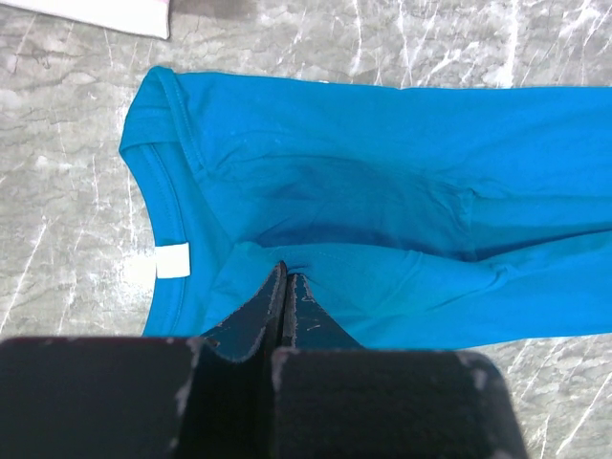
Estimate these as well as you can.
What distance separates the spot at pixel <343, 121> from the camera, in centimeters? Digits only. 27.5
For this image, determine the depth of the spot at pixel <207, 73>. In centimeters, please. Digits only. 25.2
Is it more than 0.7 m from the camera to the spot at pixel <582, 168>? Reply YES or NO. NO.
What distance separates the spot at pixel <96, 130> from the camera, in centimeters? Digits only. 25.8
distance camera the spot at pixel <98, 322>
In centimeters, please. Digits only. 28.6
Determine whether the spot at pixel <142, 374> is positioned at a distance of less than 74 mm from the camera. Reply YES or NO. YES.
